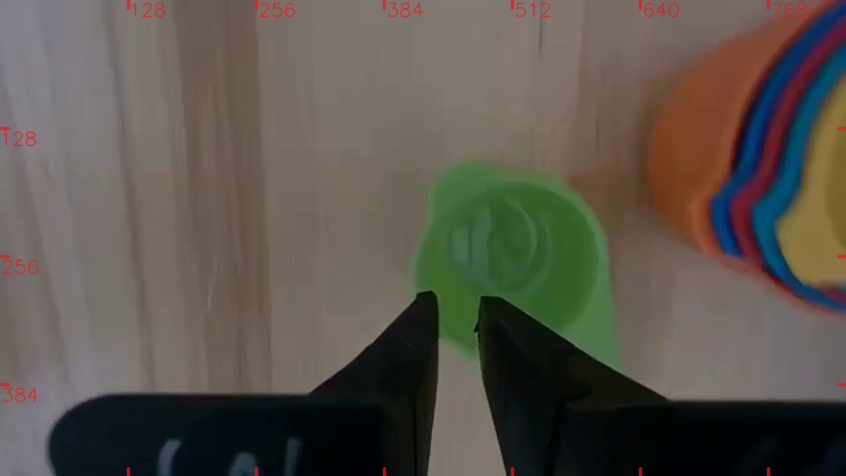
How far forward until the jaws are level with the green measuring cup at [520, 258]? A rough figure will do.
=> about 5 cm
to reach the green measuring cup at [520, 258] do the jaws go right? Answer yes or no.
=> yes
